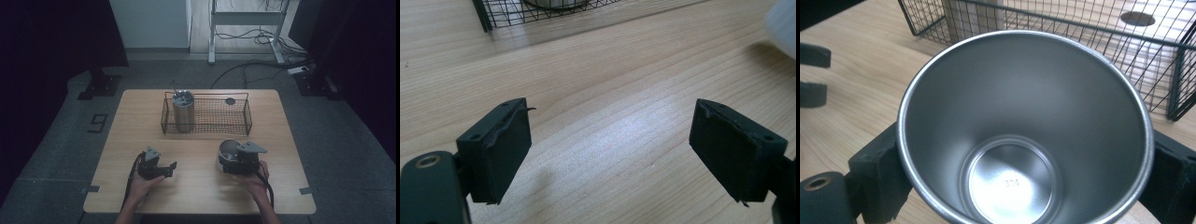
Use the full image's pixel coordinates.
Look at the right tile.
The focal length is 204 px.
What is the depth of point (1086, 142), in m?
0.090
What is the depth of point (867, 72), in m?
0.296
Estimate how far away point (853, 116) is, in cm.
24.3
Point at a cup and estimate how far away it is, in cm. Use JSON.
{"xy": [1020, 130], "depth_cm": 11.6}
